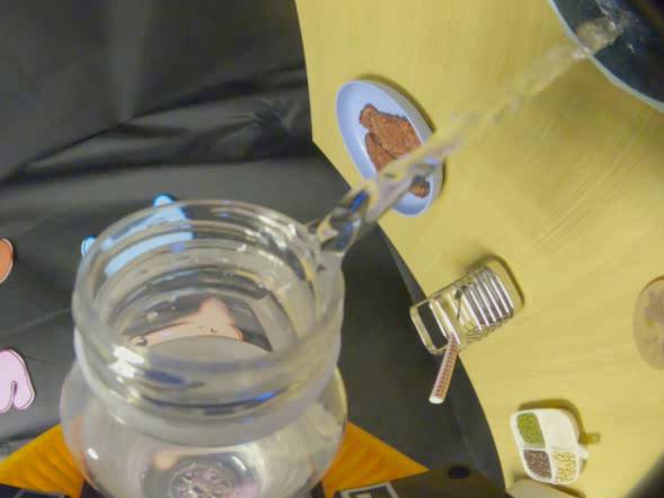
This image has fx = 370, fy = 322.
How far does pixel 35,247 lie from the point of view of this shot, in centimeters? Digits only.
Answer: 84
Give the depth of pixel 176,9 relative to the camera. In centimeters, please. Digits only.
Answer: 72
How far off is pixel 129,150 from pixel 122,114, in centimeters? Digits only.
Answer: 15
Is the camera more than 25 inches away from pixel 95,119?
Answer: Yes.
